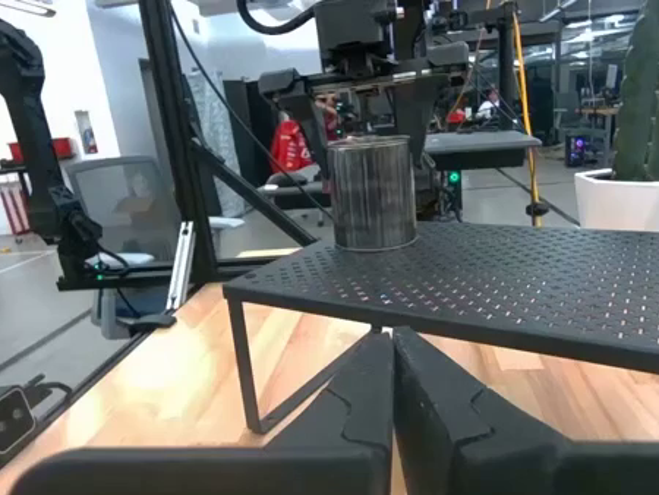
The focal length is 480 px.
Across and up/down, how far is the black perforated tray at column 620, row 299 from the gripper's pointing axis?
Move the gripper 14.3 cm to the right and 5.6 cm down.
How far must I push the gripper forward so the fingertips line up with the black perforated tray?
Something like 14.9 cm.
